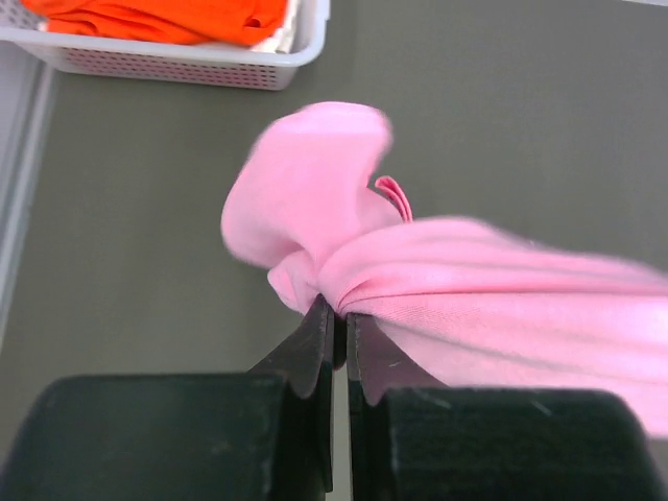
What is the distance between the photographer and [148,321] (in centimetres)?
43.1

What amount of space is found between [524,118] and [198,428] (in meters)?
0.601

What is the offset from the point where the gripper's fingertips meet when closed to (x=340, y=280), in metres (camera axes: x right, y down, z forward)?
(0.000, -0.009, -0.010)

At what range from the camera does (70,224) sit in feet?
1.460

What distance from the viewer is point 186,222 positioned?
45.9 cm

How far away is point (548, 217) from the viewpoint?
51.0 centimetres

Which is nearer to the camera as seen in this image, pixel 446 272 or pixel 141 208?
pixel 446 272

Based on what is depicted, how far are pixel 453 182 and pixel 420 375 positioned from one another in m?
0.461

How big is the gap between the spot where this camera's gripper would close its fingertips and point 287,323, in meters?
0.308

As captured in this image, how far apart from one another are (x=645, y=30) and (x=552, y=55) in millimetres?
162

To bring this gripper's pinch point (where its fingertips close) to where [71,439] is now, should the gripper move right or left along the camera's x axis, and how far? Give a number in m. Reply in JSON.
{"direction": "left", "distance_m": 0.022}

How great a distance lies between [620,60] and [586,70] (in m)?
0.061

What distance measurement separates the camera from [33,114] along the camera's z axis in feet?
1.541

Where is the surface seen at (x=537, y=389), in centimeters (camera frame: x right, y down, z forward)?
(1.6, 1.1, 3.3)

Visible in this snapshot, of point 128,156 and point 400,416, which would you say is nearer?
point 400,416

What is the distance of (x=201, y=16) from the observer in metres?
0.438

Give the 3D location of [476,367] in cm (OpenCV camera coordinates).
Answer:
(5.1, 4.3, 15.0)

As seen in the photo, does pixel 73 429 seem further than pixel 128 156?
No

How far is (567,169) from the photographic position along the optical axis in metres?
0.529

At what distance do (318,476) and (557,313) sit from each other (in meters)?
0.123

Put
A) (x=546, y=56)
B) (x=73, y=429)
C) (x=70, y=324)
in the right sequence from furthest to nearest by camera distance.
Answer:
(x=546, y=56) > (x=70, y=324) > (x=73, y=429)

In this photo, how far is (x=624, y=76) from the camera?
1.883ft

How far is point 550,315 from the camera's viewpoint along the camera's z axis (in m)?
0.155

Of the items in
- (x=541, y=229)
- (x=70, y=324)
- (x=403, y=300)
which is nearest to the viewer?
(x=403, y=300)

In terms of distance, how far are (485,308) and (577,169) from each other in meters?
0.479

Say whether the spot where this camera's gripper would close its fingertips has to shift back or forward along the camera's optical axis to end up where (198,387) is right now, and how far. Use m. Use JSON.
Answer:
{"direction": "back", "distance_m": 0.116}

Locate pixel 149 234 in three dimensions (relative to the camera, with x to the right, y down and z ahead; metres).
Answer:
(-0.211, -0.019, 0.452)
